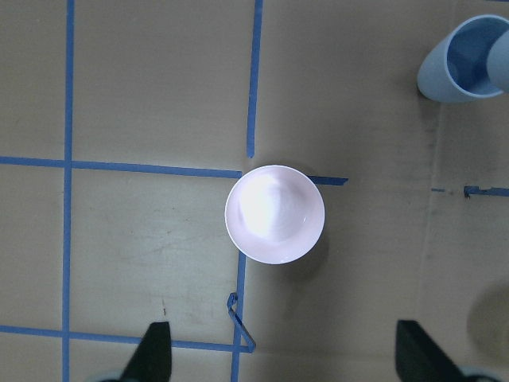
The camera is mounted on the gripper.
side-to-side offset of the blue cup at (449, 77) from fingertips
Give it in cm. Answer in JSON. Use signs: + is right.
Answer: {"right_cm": 17.6}
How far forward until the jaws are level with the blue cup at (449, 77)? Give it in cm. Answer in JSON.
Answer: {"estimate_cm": 21.4}
